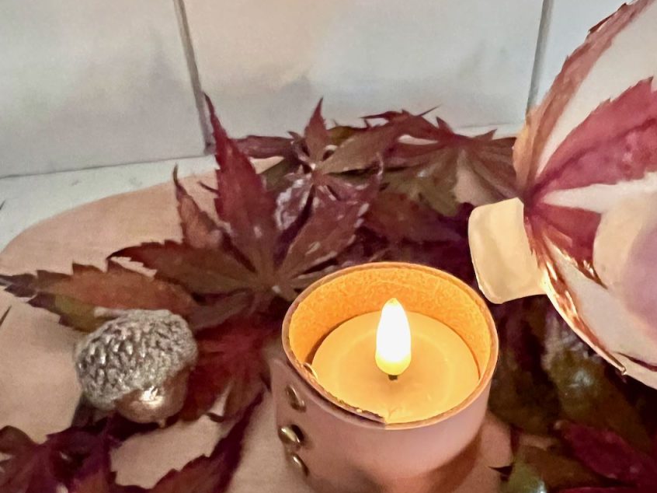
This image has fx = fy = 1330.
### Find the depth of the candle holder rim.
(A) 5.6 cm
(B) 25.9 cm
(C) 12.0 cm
B

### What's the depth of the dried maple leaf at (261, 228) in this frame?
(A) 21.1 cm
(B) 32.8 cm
B

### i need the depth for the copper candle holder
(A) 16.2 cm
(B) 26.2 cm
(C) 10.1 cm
B

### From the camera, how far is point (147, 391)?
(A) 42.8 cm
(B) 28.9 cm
B

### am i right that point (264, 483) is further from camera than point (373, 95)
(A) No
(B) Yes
A

